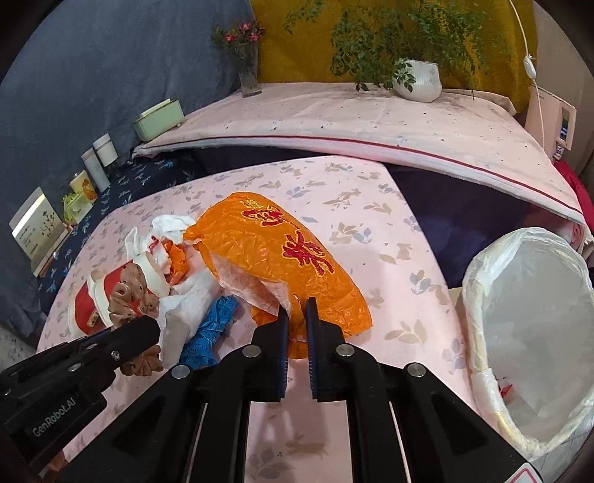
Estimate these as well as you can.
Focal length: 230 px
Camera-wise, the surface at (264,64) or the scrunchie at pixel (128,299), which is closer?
The scrunchie at pixel (128,299).
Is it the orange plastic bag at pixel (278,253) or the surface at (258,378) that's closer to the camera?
The surface at (258,378).
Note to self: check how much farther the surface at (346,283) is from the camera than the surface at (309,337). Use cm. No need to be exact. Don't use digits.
Five centimetres.
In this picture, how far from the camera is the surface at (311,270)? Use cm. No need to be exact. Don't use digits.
Thirteen centimetres.
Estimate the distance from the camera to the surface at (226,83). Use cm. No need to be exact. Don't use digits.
Ninety-five centimetres.
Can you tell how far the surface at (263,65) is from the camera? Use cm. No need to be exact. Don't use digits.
Eighty-nine centimetres.
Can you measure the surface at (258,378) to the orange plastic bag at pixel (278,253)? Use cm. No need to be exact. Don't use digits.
Seven centimetres.
